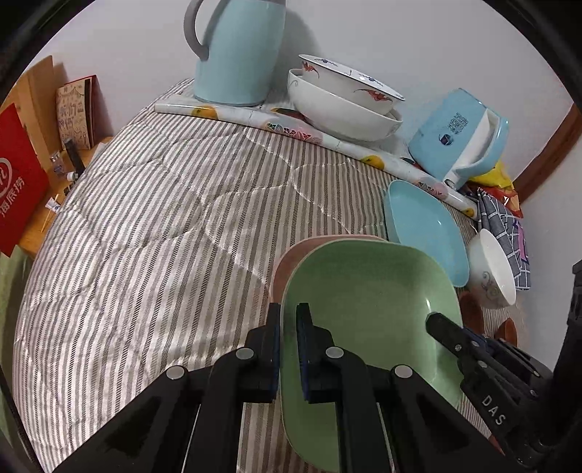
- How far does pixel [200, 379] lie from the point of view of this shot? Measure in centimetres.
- 6.6 cm.
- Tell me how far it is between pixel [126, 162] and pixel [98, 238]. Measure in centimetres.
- 9.9 cm.
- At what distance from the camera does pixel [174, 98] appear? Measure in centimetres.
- 24.5 cm.
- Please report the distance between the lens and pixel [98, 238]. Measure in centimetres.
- 14.7 cm.
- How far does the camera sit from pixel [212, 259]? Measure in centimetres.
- 17.1 cm.
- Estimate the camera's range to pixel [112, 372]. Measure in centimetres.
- 10.6 cm.
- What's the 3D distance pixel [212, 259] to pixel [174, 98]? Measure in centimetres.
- 27.2 cm.
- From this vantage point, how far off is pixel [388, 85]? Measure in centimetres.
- 32.6 cm.
